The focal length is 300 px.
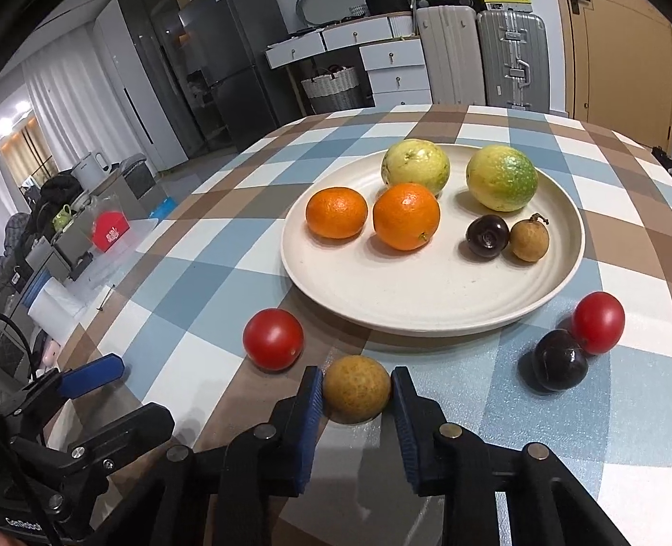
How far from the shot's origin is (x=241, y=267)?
231mm

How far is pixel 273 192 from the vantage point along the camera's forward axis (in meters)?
0.317

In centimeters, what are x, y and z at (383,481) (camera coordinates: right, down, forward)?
(1.8, 8.4, 9.7)

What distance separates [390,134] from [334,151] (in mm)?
79

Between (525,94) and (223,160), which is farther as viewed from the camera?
(223,160)

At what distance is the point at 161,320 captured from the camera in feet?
0.709

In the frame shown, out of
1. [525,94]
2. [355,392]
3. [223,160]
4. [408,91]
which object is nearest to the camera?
[355,392]

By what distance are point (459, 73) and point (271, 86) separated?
124.7cm

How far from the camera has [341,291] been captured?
17.2 cm

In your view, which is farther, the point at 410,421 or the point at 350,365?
the point at 350,365

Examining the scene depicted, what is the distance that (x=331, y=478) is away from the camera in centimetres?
10.3

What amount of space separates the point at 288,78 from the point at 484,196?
217.7 centimetres

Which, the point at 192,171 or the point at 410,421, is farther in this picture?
the point at 192,171

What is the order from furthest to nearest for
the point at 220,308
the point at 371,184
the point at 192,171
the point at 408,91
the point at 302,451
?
the point at 192,171 → the point at 408,91 → the point at 371,184 → the point at 220,308 → the point at 302,451

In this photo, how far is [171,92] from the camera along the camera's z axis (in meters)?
2.068

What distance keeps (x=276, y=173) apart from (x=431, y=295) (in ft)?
0.925

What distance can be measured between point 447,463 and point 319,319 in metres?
0.116

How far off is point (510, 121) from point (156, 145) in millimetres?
3495

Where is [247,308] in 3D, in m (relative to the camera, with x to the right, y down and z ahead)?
(-0.060, 0.023, 0.193)

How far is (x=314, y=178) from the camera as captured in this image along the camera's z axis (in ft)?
1.024

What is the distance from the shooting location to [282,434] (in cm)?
7.6

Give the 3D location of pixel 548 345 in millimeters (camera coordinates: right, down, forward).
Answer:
(89, 28, 97)

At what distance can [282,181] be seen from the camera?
333mm
